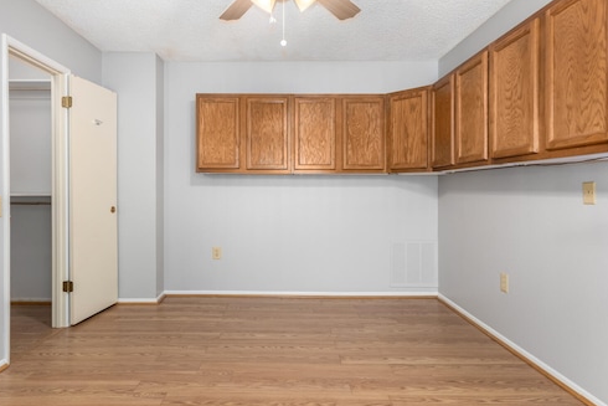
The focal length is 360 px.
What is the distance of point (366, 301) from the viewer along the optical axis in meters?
3.75

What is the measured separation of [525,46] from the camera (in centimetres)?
197

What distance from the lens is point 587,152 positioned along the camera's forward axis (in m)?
1.63

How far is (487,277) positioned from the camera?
301 cm

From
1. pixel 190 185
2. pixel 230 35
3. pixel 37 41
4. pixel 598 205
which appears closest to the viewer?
pixel 598 205

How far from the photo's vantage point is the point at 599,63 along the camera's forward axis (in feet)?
5.01

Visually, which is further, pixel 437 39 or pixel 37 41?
pixel 437 39

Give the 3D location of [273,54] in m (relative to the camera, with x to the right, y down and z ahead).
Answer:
(-0.31, -1.49, 3.47)

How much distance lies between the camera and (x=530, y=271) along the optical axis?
8.26 ft

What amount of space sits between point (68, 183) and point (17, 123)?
124cm

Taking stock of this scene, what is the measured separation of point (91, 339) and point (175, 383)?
1013 millimetres

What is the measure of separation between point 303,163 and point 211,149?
0.89 metres

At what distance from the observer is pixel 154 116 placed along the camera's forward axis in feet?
11.1

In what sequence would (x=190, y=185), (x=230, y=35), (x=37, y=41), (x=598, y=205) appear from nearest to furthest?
(x=598, y=205) → (x=37, y=41) → (x=230, y=35) → (x=190, y=185)

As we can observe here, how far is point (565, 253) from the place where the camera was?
222cm

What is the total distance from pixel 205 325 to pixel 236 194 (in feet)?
4.40

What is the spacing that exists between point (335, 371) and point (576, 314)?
1.41 metres

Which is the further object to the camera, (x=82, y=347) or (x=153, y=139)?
(x=153, y=139)

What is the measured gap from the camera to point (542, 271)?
2.41 m

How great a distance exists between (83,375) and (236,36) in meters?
2.77

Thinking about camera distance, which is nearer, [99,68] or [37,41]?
[37,41]

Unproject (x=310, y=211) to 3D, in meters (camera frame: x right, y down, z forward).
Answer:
(0.06, 0.08, 3.77)

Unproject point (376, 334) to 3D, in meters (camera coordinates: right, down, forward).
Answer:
(0.56, 1.03, 2.91)
